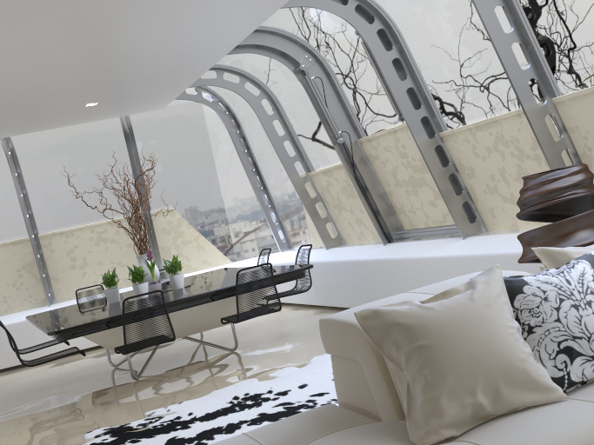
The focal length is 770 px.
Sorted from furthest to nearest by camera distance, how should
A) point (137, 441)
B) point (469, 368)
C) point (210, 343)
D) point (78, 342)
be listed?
point (78, 342) → point (210, 343) → point (137, 441) → point (469, 368)

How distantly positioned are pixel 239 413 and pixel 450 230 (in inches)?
119

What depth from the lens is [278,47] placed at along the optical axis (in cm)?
809

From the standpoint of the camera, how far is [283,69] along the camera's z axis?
9001 millimetres

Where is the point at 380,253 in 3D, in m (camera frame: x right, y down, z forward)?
(0.90, 0.33, 8.30)

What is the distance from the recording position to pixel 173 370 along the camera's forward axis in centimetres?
792

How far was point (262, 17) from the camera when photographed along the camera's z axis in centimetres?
622

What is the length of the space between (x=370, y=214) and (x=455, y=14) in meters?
2.87

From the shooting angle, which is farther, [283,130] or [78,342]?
[78,342]

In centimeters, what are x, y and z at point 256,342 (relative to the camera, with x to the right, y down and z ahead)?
(-43, 130, 844)

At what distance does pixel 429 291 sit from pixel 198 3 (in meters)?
3.03

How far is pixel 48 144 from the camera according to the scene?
423 inches

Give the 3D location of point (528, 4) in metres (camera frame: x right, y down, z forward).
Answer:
(1.67, -1.58, 5.43)

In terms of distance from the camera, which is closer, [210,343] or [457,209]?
[457,209]

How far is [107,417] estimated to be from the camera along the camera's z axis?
21.2 feet

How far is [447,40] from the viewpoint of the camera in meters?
6.38

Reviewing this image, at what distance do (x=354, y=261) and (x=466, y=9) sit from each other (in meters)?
3.51

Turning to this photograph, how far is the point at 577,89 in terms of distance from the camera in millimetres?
5424

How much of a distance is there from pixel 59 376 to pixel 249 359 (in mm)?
2877

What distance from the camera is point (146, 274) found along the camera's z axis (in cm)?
822

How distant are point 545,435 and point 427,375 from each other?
0.44m

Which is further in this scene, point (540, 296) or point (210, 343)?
point (210, 343)

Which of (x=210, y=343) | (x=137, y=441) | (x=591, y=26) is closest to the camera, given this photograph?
(x=591, y=26)
